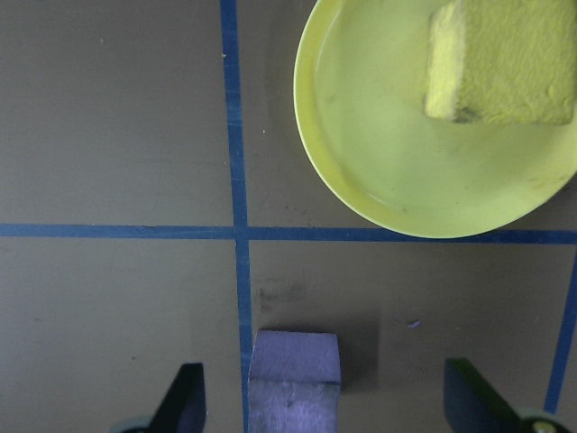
yellow plate position in the image	[389, 136]
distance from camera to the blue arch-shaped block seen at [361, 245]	blue arch-shaped block not found
yellow block position in the image	[505, 64]
